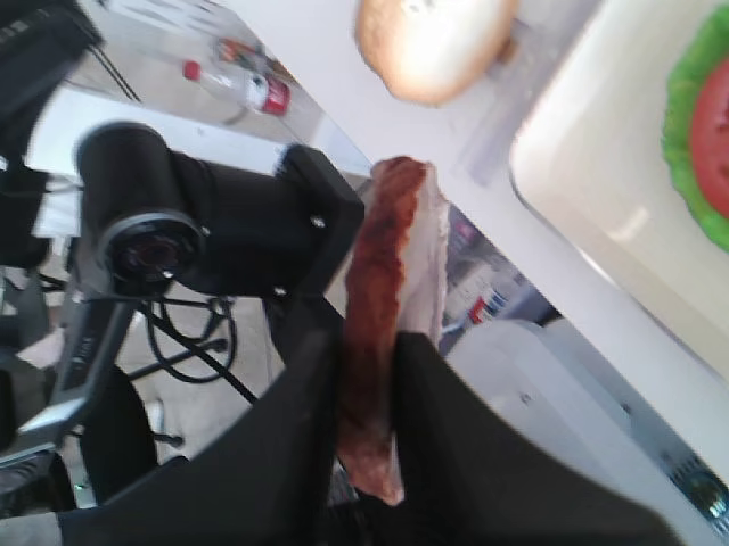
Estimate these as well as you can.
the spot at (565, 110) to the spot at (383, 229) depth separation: 0.170 metres.
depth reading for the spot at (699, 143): 0.223 metres.
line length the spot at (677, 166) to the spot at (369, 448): 0.192 metres.
